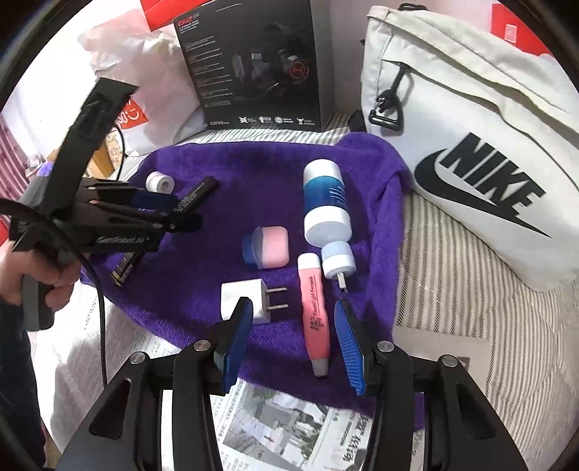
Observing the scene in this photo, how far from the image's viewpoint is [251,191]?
0.746 feet

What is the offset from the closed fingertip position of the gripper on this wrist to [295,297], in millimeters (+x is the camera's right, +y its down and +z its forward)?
(0, 1, 31)

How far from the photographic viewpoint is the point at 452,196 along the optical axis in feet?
0.522

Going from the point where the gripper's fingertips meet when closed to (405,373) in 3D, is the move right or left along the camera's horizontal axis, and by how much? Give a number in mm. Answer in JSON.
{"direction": "right", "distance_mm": 37}

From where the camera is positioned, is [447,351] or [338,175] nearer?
[447,351]

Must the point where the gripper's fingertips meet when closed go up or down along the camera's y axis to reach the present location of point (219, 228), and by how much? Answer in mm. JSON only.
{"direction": "up", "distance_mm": 54}

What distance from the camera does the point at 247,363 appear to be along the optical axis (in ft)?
0.428

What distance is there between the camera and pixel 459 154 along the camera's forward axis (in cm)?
13.2

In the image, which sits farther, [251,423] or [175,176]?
[175,176]

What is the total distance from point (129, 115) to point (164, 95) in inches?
2.79

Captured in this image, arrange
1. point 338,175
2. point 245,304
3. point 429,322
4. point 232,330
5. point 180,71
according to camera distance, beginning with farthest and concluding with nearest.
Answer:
point 180,71 → point 338,175 → point 429,322 → point 245,304 → point 232,330

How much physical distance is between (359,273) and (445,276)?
8.0 cm

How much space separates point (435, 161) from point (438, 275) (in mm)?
98

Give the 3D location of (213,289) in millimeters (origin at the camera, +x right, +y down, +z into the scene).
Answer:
(-66, 35, 172)

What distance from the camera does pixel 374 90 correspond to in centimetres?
16.6

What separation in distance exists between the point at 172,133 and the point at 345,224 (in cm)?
35.7

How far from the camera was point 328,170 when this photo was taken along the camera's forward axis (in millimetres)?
182

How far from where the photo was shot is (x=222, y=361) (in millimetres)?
69

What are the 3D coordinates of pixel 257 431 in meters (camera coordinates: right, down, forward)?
(-0.025, 0.126, 0.112)

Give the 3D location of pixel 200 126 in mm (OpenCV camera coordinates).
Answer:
(-173, -220, 341)

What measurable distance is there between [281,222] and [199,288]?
0.093 m

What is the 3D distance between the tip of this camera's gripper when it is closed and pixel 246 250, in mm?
63

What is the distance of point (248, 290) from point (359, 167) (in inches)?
5.90

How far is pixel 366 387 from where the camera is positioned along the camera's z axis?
0.205 feet

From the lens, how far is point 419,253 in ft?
0.564

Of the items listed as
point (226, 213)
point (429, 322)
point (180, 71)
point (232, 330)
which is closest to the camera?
point (232, 330)

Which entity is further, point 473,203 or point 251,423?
point 473,203
